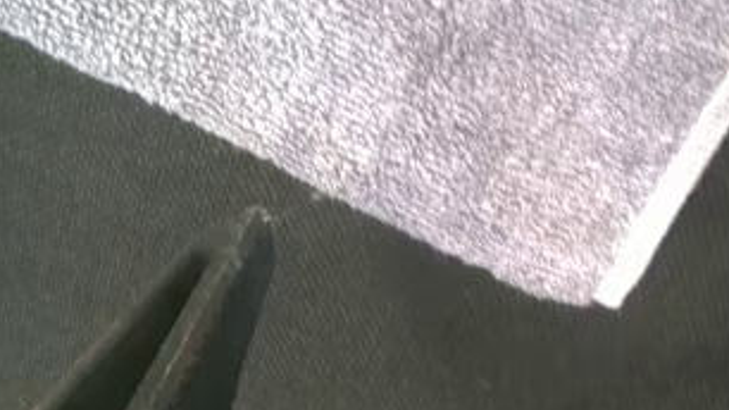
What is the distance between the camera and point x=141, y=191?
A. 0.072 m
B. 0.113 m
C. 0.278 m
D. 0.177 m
D
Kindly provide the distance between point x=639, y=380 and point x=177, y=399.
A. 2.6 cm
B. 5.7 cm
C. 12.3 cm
C
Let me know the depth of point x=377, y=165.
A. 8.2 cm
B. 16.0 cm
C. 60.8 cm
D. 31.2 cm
B
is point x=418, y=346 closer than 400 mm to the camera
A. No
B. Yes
B
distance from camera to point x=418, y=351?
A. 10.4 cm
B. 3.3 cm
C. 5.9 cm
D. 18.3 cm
D
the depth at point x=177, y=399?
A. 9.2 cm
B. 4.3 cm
A
